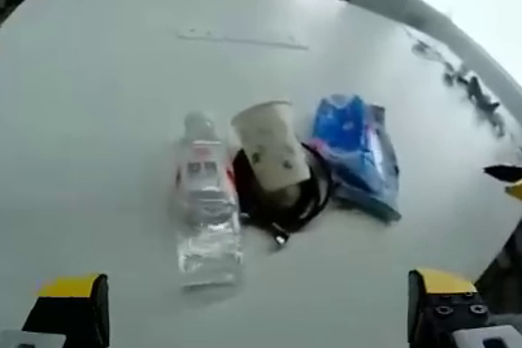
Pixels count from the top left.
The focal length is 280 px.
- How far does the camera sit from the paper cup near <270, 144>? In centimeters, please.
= 26.0
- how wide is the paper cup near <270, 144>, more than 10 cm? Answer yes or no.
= No.
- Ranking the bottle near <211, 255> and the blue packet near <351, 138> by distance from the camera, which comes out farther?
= blue packet
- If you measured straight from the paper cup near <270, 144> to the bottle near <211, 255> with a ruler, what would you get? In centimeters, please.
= 11.7
